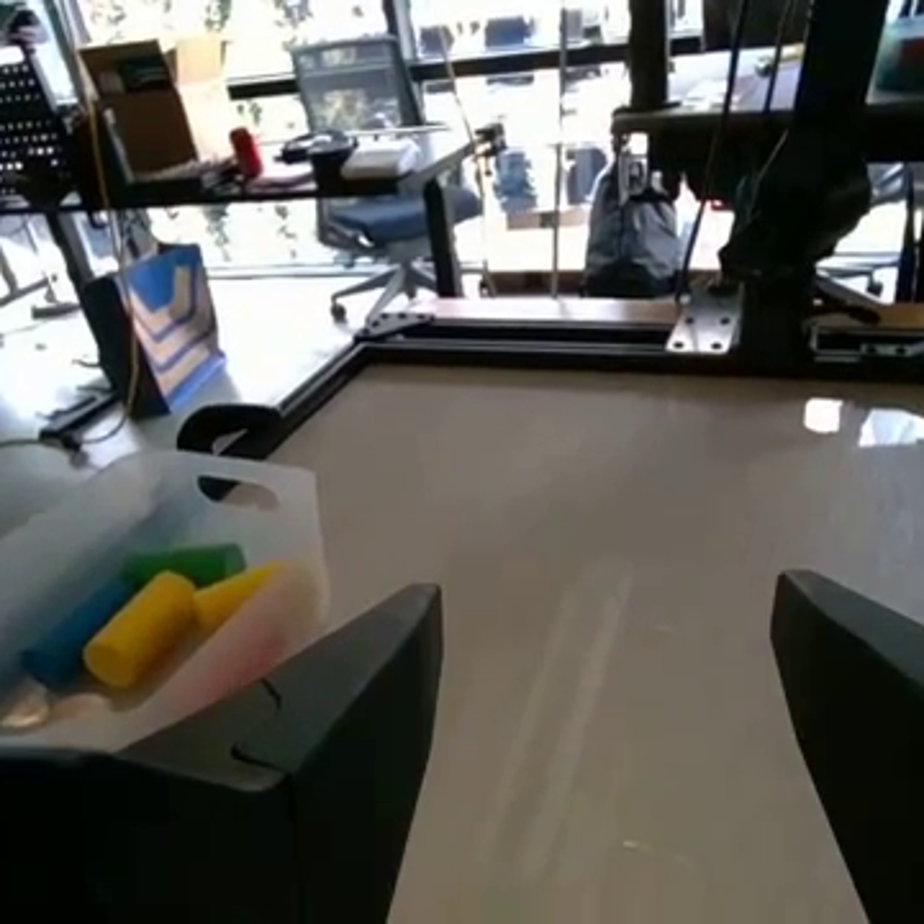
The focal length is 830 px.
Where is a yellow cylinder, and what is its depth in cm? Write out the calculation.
Position in the image: (142, 632)
Opposite edges: (98, 678), (190, 585)
Size in the image = √((190 - 98)² + (678 - 585)²) = 131 px
Real size ≈ 6.2 cm
Depth = focal length × real size / size in the image = 830 × 6.2 / 131 = 39.3 cm
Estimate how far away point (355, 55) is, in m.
3.268
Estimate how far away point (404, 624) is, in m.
0.085
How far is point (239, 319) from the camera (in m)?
3.511
